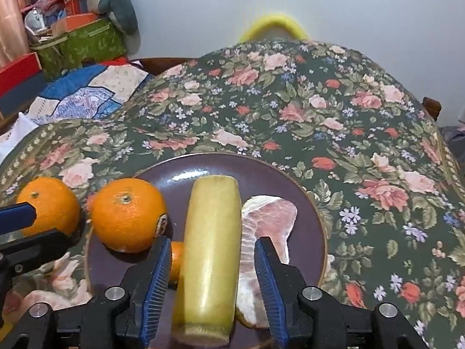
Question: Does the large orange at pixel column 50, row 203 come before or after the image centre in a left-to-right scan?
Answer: before

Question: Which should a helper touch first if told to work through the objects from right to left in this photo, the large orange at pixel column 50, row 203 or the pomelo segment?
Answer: the pomelo segment

